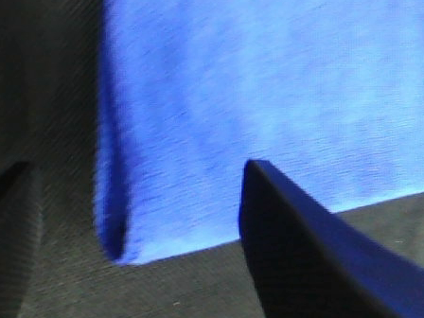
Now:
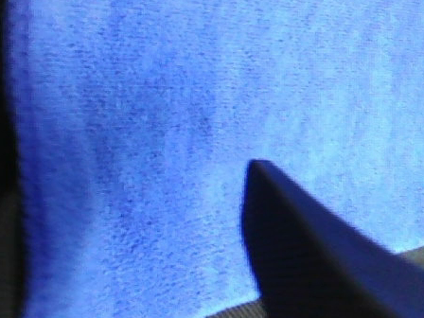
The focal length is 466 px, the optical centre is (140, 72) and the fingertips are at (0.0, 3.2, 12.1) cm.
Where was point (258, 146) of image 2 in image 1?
[304, 94]
